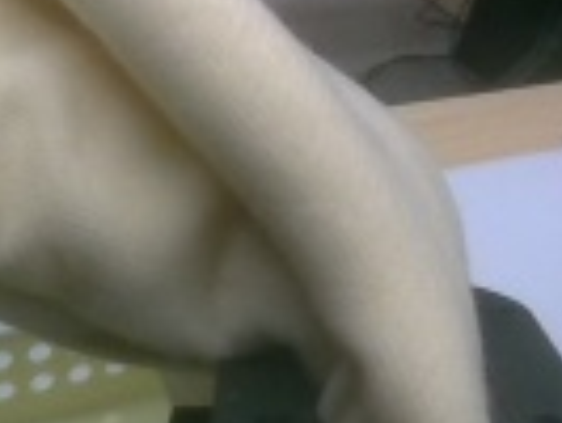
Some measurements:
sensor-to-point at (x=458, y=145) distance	62.1 cm
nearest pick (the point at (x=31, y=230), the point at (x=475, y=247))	the point at (x=31, y=230)
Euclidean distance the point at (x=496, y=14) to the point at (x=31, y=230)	182.9 cm
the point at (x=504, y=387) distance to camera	8.6 cm
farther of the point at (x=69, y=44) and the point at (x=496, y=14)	the point at (x=496, y=14)
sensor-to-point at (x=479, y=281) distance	47.6 cm
